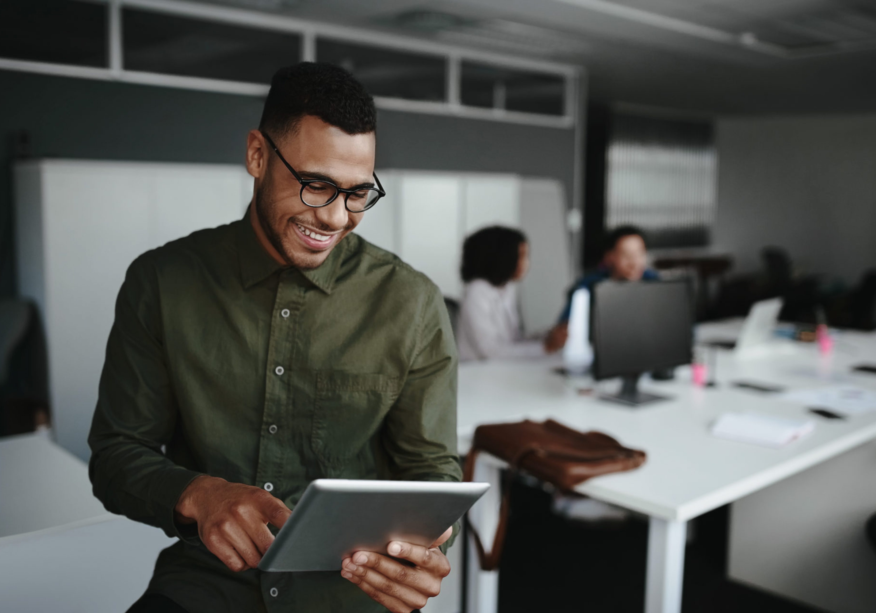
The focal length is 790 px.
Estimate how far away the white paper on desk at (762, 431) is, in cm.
258.4
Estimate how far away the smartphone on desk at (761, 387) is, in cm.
332.2
